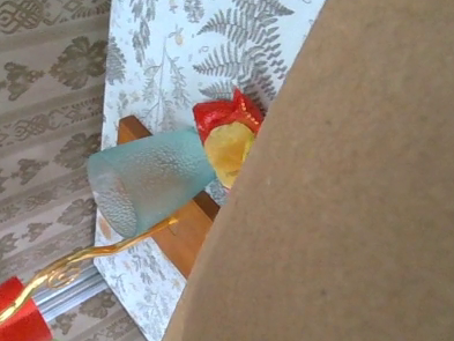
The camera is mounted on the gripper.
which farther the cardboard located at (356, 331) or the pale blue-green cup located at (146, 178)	the pale blue-green cup
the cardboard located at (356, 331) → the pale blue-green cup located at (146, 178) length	0.307 m
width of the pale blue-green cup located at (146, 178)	0.069 m
